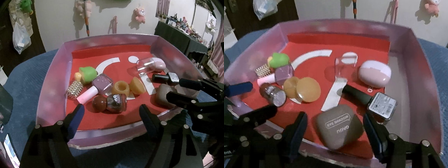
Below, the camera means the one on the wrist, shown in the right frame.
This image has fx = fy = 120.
camera depth of the black bottle at column 371, row 100: 0.143 metres
the pink tray at column 421, row 69 depth: 0.130 metres
lens-to-eye shadow case at column 339, row 126 distance: 0.128 metres
width across the eye shadow case at column 339, row 126: 0.052 metres
